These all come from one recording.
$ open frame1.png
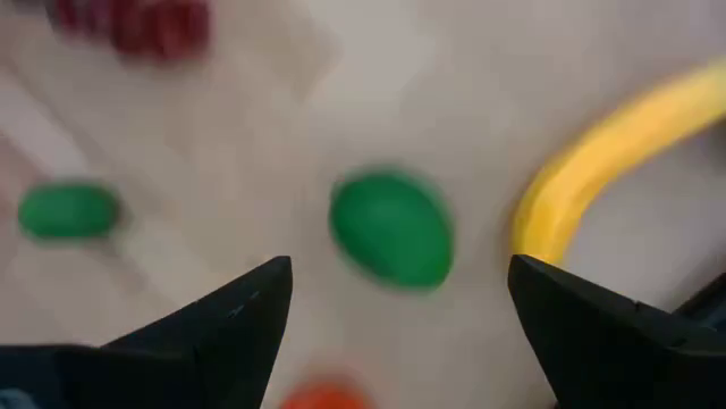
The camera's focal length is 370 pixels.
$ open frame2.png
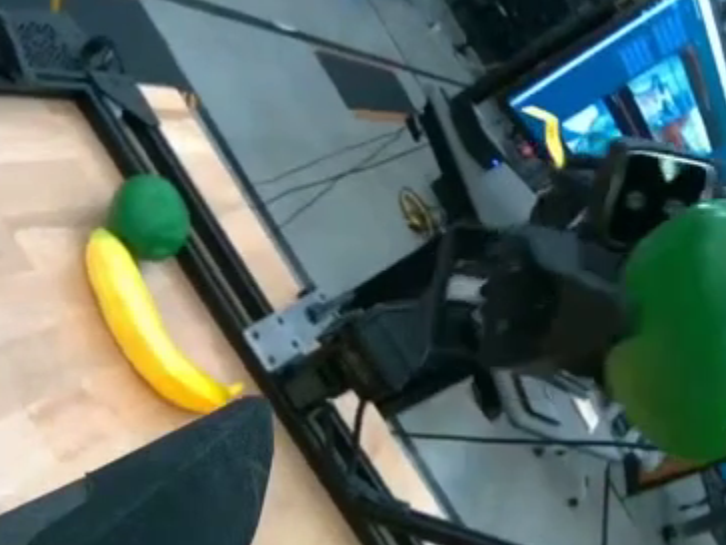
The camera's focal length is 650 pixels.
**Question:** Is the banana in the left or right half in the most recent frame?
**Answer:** Left.

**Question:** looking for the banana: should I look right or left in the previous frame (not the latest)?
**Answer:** Right.

